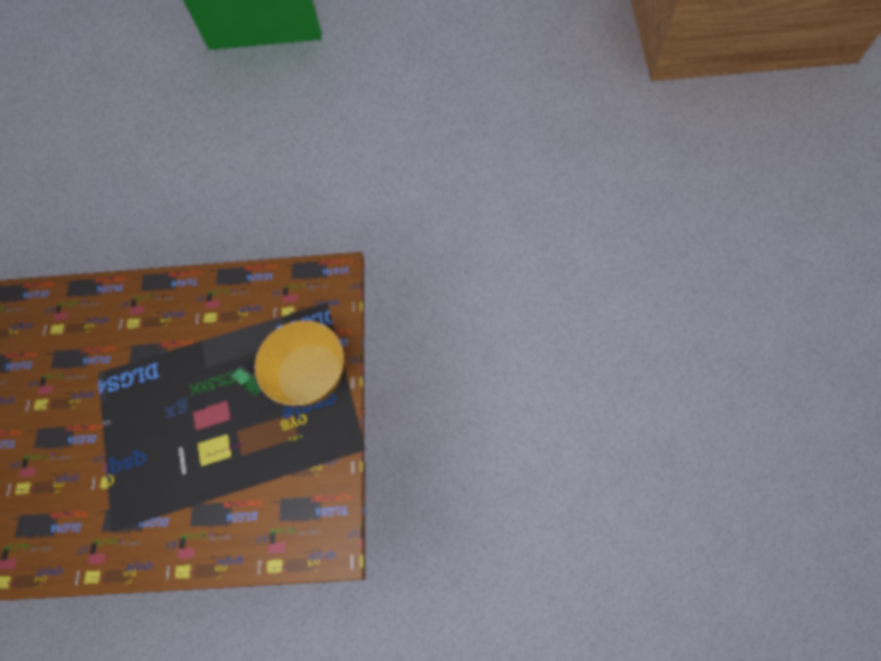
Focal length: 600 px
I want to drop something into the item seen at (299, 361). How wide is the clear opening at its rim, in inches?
5.9
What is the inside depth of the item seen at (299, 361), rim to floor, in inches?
2.6
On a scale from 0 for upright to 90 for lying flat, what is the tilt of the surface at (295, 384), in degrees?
90
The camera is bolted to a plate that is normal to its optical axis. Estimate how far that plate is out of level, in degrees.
23
